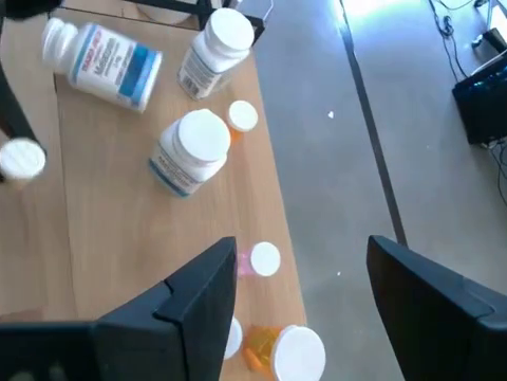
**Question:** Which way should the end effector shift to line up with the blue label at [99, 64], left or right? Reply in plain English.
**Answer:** To center on the blue label at [99, 64], the arm must translate left.

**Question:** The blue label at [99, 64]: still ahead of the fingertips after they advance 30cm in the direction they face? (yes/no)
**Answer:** No

